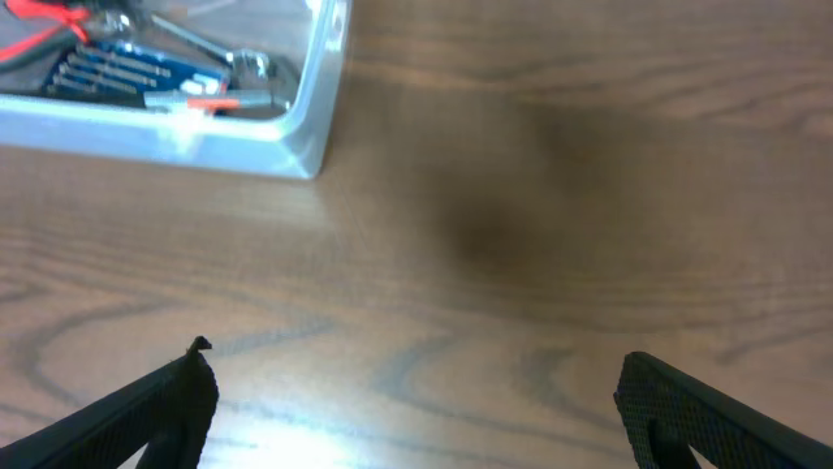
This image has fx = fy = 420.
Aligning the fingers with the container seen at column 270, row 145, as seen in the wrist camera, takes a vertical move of 20 millimetres up.
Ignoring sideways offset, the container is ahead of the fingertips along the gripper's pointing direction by 151 millimetres.
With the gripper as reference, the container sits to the left.
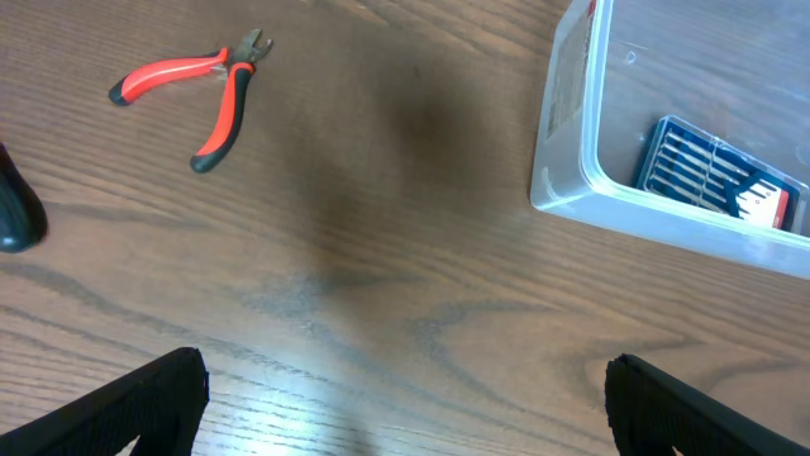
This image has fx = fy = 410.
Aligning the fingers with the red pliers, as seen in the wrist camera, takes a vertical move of 46 millimetres up.
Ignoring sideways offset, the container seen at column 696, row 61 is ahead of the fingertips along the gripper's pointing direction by 304 millimetres.
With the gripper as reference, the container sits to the right.
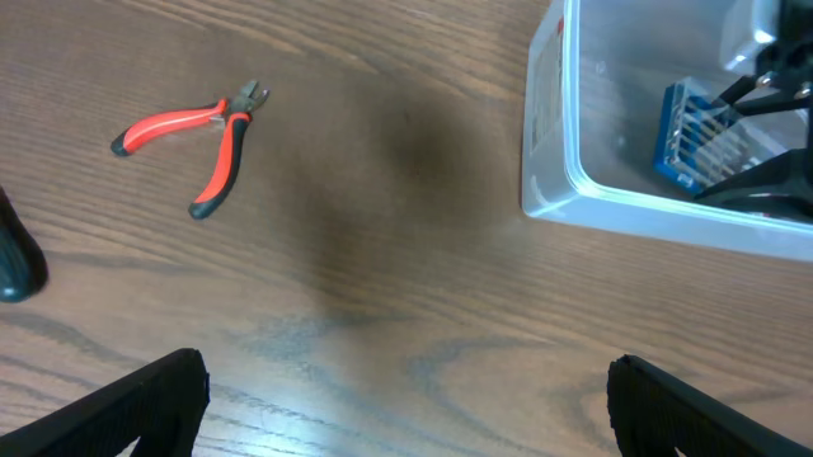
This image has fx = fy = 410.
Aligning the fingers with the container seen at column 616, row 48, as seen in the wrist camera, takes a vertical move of 56 millimetres up.
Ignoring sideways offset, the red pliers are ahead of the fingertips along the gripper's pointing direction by 240 millimetres.
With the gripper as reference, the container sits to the right.
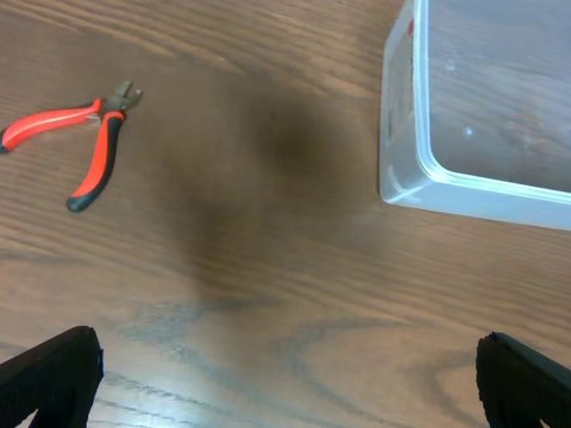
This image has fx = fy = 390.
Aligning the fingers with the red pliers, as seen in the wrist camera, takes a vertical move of 14 millimetres up.
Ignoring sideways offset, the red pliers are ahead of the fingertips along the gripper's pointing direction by 235 millimetres.
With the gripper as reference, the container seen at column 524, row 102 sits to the right.
